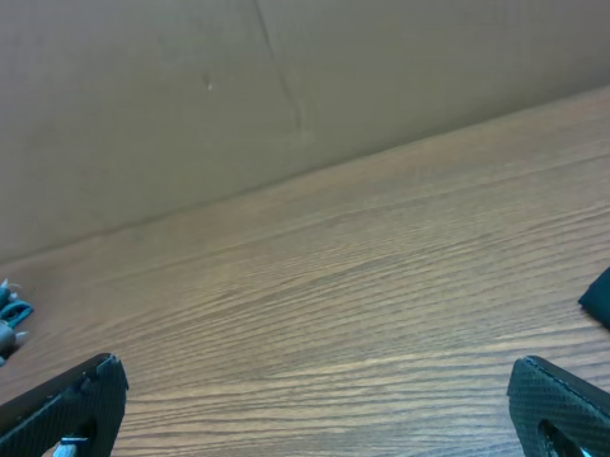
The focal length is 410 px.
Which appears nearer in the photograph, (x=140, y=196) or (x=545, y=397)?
(x=545, y=397)

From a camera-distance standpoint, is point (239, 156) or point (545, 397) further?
point (239, 156)

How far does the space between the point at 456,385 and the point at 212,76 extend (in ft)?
1.601

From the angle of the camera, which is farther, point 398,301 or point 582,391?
point 398,301

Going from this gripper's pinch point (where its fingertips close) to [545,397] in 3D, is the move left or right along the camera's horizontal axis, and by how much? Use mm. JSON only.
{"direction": "right", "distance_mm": 45}

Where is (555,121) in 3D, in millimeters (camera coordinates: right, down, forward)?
(314, -134, 502)

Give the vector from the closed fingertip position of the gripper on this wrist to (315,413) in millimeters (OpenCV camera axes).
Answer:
(5, 97, 197)

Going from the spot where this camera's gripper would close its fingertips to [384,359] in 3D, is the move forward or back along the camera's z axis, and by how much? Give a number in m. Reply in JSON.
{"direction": "forward", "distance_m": 0.212}

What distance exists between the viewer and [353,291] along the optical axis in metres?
0.382

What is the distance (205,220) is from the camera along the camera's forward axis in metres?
0.642

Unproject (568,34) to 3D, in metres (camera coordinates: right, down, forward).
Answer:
(0.337, -0.248, 0.511)

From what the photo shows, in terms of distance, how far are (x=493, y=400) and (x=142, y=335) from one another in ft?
1.153

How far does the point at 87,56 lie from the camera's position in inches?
22.15

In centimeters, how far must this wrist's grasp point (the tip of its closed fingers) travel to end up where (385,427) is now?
19.9

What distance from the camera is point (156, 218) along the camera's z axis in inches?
28.44

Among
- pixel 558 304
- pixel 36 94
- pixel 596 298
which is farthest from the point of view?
pixel 36 94

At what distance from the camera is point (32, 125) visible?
63.2cm

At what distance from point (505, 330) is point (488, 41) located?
403 mm

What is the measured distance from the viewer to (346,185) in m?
0.562

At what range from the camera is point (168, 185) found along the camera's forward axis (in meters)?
0.682

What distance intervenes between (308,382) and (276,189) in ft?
1.225

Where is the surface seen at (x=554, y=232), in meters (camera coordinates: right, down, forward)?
(0.215, 0.004, 0.347)

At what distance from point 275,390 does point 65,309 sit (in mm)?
389

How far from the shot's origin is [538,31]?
0.510 m

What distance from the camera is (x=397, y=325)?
0.329 metres

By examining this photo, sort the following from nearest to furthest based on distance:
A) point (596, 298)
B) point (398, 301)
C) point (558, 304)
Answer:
point (596, 298)
point (558, 304)
point (398, 301)

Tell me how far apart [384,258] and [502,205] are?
13.0 centimetres
